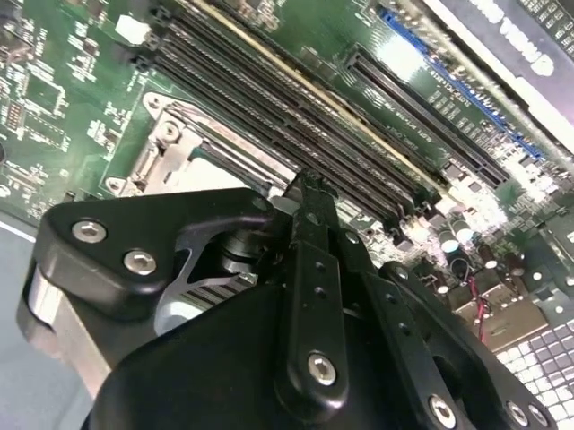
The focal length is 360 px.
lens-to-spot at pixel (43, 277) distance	6.8 cm
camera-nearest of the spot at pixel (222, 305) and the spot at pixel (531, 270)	the spot at pixel (222, 305)
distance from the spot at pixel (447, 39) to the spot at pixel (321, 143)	9.1 cm
